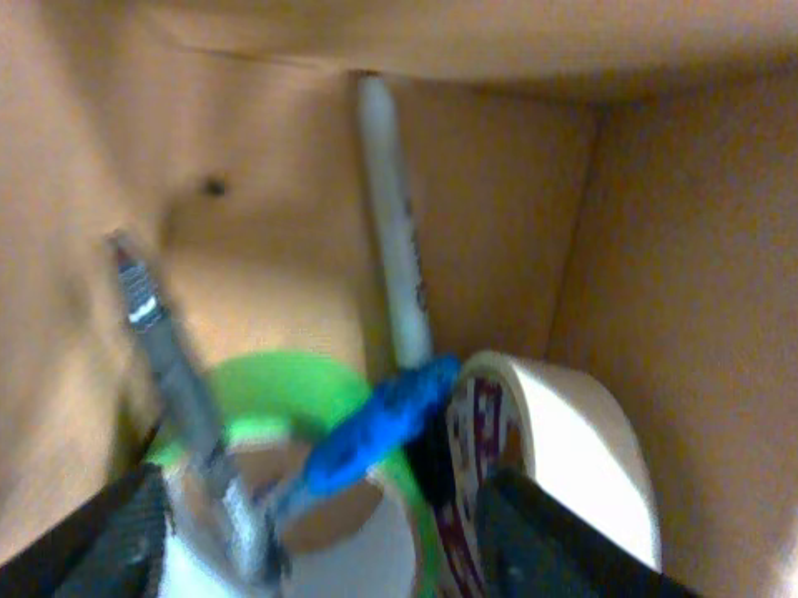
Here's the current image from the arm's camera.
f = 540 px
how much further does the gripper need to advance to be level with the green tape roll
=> 5.4 centimetres along the approach axis.
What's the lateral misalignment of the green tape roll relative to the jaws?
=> 1.2 centimetres left.
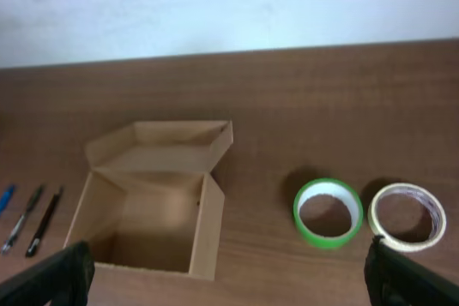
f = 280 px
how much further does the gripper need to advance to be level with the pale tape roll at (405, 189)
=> 26.9 centimetres along the approach axis.
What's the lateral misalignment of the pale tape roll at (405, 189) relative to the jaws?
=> 24.9 centimetres right.
